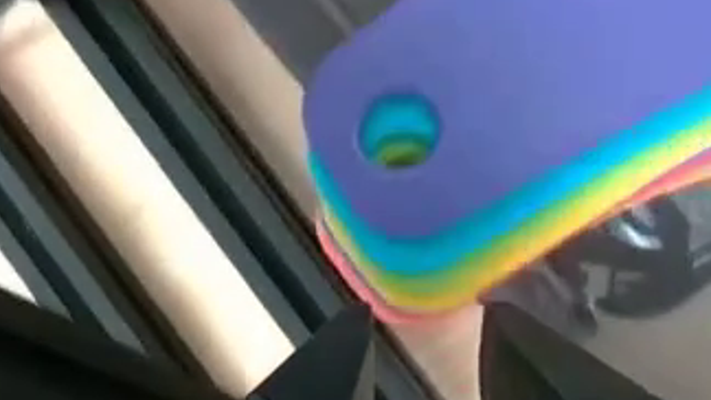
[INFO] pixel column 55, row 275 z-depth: 18.9cm.
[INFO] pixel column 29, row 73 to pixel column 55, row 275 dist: 5.7cm.
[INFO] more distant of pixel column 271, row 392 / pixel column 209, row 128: Pixel column 209, row 128.
